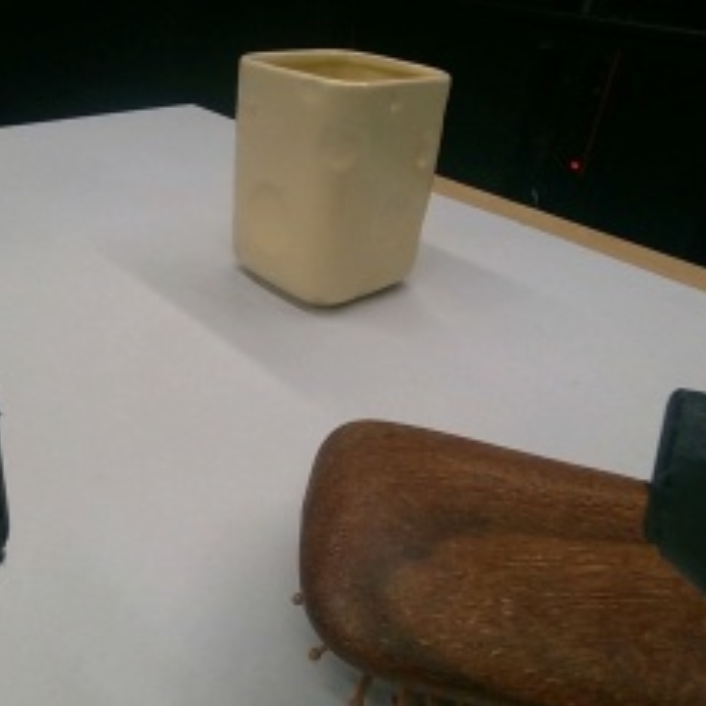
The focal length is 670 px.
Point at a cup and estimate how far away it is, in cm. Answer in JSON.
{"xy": [337, 108], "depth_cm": 27.9}
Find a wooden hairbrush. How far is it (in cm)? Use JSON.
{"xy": [496, 597], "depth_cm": 14.6}
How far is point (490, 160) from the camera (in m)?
1.689
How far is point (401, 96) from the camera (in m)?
0.289
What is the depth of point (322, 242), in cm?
31.3
